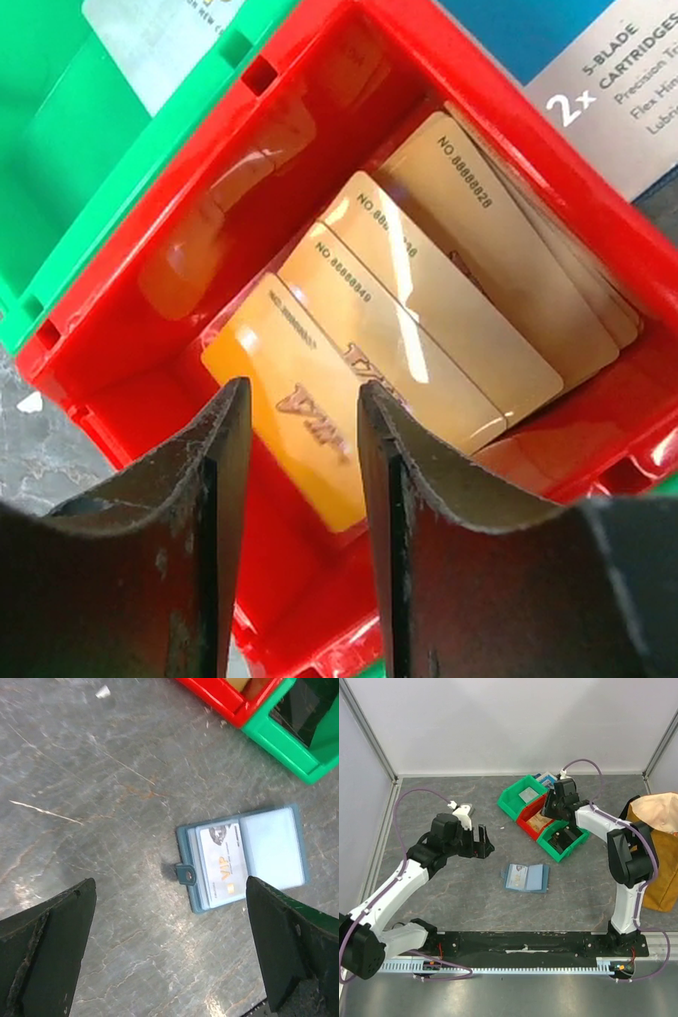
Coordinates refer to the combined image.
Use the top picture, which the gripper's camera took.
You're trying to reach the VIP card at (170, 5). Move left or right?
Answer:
left
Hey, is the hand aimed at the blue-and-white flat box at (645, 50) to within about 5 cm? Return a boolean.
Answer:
false
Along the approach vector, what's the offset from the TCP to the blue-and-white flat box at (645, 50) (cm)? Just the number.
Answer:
6.1
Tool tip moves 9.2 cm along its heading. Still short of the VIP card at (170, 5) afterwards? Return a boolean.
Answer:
true
